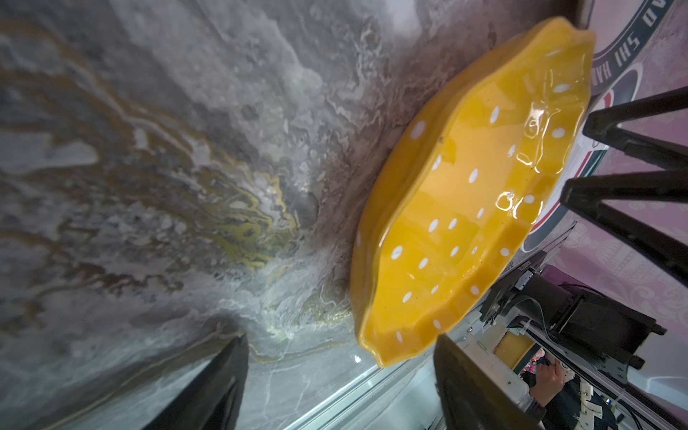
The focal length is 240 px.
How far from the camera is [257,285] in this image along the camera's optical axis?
94mm

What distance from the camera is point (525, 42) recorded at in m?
0.085

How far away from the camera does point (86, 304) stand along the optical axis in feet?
0.207

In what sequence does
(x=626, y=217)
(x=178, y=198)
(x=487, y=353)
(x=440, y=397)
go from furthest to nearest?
(x=487, y=353) > (x=626, y=217) > (x=440, y=397) > (x=178, y=198)

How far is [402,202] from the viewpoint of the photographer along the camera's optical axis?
8.2 centimetres

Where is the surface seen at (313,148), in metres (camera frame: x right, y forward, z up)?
(-0.010, 0.081, 0.020)

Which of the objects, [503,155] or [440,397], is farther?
[503,155]

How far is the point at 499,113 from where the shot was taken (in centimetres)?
12.2

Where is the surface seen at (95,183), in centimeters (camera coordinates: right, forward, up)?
(-5.5, 5.4, 0.6)

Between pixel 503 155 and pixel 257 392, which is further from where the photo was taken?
pixel 503 155

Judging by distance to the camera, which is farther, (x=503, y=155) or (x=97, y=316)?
(x=503, y=155)

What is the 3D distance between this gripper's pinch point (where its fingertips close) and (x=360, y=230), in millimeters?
44

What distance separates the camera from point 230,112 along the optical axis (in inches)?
2.47

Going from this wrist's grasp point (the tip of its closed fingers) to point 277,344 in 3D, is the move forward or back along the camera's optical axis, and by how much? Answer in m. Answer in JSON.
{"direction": "forward", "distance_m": 0.022}

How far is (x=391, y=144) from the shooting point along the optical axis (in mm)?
102

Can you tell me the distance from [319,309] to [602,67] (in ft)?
0.795

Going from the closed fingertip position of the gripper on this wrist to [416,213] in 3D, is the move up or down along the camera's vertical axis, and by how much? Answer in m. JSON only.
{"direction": "up", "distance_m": 0.050}

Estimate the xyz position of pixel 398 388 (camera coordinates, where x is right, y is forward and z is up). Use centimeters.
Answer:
(6.8, 28.6, -19.7)

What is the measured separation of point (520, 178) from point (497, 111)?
0.286ft

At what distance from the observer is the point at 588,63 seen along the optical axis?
121 mm

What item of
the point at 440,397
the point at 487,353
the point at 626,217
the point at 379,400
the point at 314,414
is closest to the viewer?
the point at 440,397

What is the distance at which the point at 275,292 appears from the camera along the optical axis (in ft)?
0.331

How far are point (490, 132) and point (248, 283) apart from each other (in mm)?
133

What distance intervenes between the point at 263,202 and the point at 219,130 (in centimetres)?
2.4

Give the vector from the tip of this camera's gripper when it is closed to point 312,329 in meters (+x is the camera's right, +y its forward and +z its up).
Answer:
(-0.016, 0.034, -0.009)

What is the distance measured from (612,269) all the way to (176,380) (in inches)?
32.02

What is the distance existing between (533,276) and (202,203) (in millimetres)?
490
